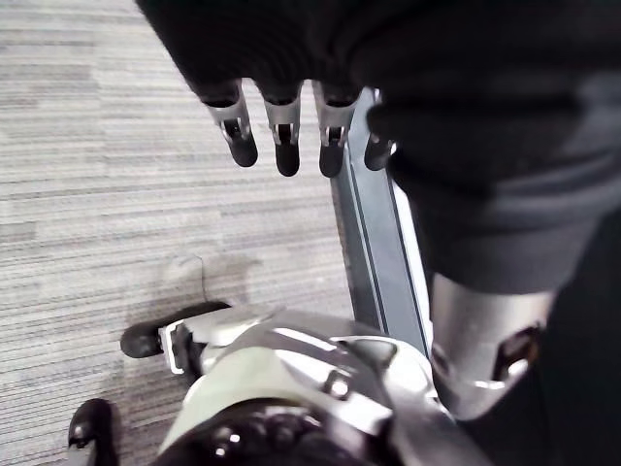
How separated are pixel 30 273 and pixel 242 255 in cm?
33.9

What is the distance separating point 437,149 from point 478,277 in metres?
0.053

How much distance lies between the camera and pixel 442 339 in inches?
5.08

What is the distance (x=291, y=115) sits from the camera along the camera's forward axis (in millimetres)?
141

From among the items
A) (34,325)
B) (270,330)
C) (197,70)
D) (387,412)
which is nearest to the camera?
(197,70)

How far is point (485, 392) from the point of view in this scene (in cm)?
13.4

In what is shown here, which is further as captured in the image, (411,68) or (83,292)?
(83,292)

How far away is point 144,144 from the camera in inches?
22.32

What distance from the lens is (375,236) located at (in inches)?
21.72

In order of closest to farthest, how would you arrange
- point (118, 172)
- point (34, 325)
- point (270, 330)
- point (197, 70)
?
1. point (197, 70)
2. point (270, 330)
3. point (34, 325)
4. point (118, 172)

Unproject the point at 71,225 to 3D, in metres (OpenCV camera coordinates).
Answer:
(-0.430, -0.027, 0.509)

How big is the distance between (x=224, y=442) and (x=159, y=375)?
1.476 feet

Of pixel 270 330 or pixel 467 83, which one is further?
pixel 270 330

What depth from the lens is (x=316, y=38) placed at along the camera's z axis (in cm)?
6.7

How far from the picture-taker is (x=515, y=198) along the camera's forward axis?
6.5 centimetres

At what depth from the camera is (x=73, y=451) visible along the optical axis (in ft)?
1.376

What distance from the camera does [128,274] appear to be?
1.713ft

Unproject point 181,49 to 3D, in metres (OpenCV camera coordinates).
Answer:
(-0.035, -0.050, 0.076)

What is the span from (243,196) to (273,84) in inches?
21.17

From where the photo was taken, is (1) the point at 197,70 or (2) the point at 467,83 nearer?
(2) the point at 467,83

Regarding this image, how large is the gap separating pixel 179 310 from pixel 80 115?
406 millimetres

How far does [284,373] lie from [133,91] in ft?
2.113

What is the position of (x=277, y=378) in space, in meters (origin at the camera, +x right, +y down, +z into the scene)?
(-0.026, 0.084, 0.182)
